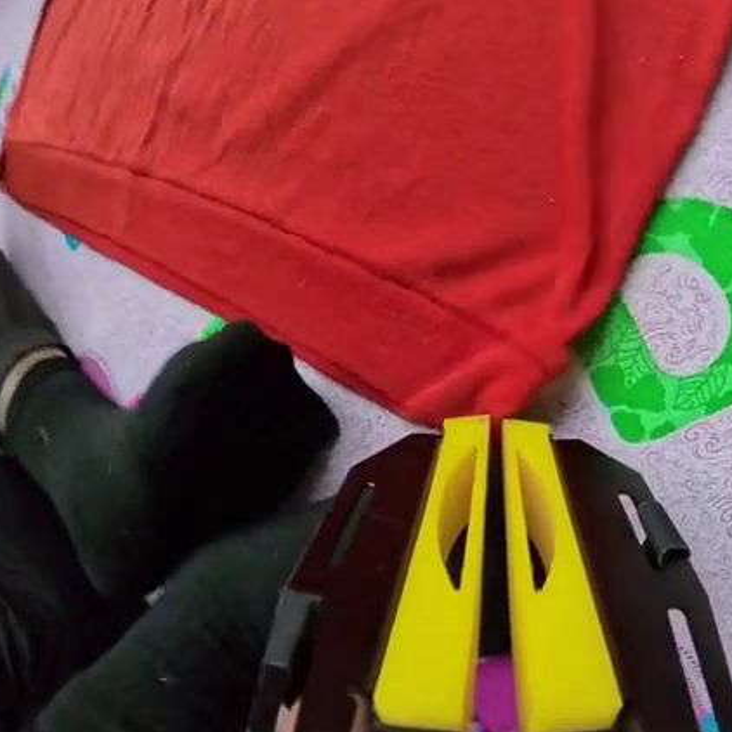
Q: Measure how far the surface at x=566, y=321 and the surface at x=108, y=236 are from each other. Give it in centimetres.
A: 29.7 centimetres
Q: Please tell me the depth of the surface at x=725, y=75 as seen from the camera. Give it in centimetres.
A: 11.9 centimetres
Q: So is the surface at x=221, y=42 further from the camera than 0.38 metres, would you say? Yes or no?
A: No
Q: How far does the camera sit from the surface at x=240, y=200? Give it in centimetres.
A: 23.5 centimetres
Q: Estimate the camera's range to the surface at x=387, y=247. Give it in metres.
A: 0.195 metres
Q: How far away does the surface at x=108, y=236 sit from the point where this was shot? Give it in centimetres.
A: 30.9 centimetres
